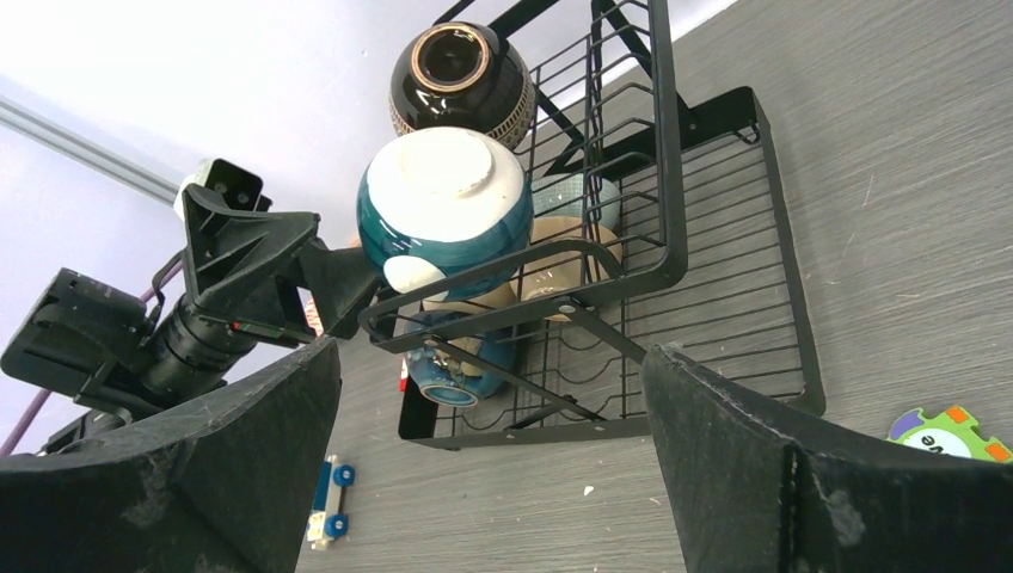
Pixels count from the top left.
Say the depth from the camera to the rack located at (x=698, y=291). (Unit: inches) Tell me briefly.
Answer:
Its depth is about 17.9 inches.
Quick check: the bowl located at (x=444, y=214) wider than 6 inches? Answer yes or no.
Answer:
no
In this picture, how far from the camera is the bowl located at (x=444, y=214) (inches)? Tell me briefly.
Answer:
Its depth is about 11.0 inches.
